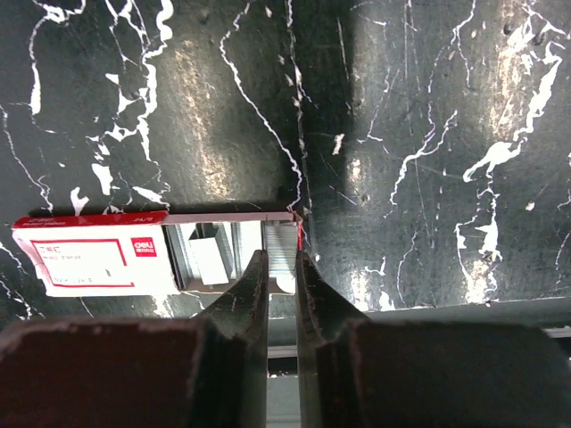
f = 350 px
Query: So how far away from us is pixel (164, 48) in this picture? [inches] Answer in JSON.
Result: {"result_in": 4.8}
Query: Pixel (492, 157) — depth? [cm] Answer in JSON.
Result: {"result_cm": 13.7}
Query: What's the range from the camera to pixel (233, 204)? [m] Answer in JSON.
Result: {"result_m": 0.152}
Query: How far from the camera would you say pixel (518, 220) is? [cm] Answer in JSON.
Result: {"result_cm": 15.0}
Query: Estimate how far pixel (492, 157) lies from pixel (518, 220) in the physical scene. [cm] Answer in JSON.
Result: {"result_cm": 3.4}
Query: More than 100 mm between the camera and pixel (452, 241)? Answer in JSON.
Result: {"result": true}
